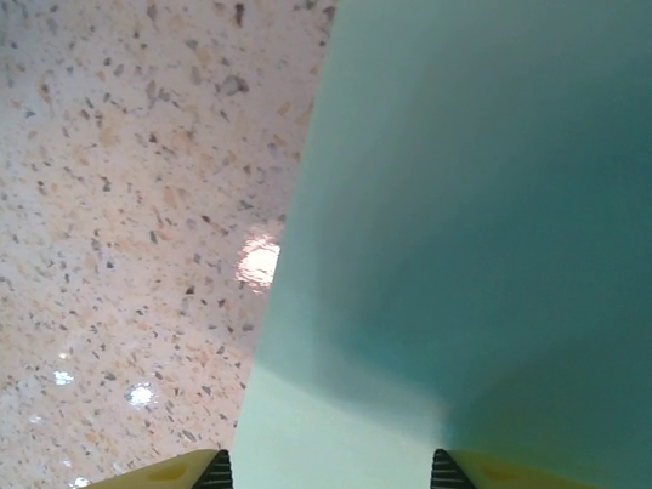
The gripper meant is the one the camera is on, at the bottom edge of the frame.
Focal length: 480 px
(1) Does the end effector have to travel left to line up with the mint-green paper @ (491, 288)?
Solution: no
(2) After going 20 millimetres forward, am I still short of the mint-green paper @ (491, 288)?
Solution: no
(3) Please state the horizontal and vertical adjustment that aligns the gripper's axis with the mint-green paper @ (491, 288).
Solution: 28 millimetres right; 37 millimetres up
